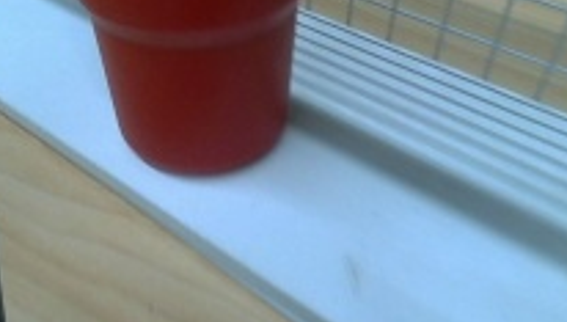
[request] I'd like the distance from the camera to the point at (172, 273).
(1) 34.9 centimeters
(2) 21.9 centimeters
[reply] 2
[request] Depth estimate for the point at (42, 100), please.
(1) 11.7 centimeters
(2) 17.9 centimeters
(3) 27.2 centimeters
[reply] 3
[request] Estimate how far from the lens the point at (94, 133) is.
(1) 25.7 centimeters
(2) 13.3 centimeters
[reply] 1
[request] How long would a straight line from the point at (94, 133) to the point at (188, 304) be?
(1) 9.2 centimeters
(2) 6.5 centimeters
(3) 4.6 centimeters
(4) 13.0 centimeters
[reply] 1
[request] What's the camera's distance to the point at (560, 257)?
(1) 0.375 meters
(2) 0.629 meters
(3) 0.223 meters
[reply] 3
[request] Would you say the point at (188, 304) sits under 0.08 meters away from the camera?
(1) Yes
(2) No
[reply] 2
